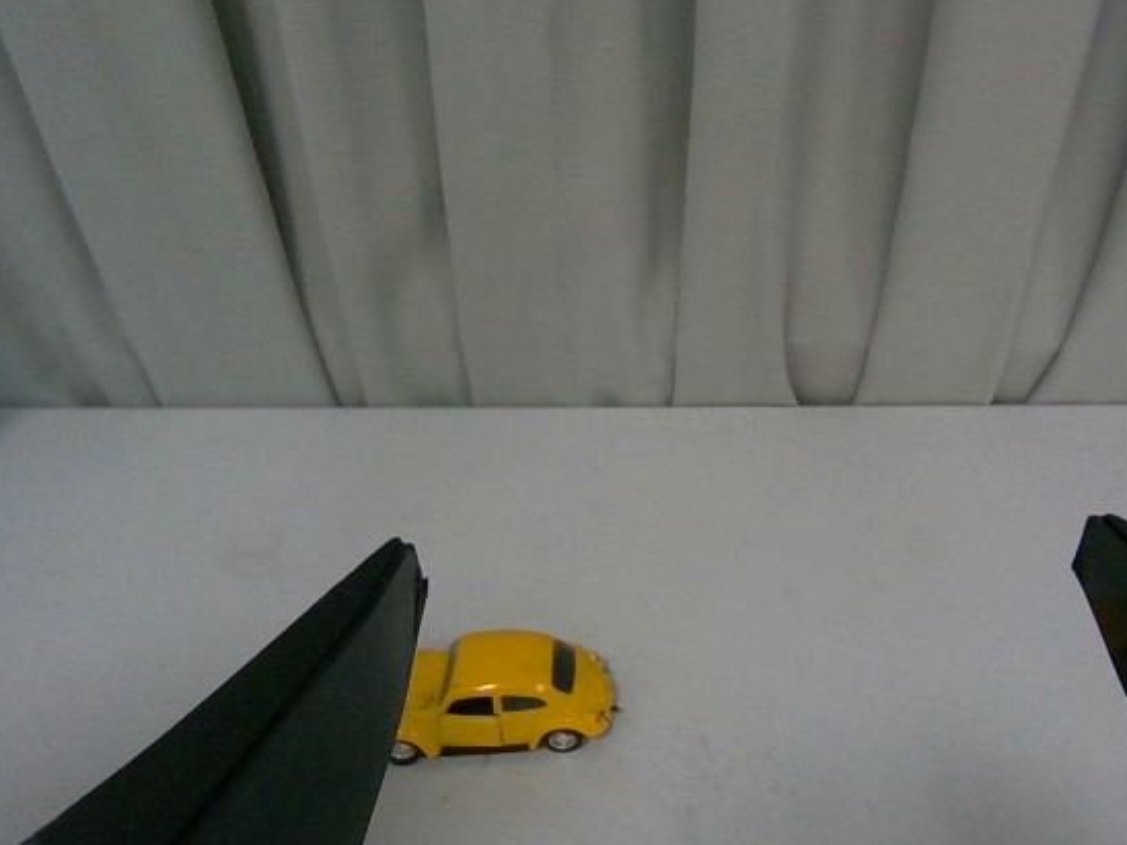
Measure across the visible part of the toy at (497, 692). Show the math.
Real size ≈ 5.0 cm
Edge pixels: (492, 632), (503, 751)
Apparent size = √((503 − 492)² + (751 − 632)²) = 120 px
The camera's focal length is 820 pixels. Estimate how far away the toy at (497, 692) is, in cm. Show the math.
Distance = focal length × real size / apparent size = 820 × 5.0 / 120 = 34.2 cm
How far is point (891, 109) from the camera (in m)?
0.463
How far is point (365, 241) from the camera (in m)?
0.507
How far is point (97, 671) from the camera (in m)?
0.406
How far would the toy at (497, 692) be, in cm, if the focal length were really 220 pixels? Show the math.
Distance = focal length × real size / apparent size = 220 × 5.0 / 120 = 9.2 cm
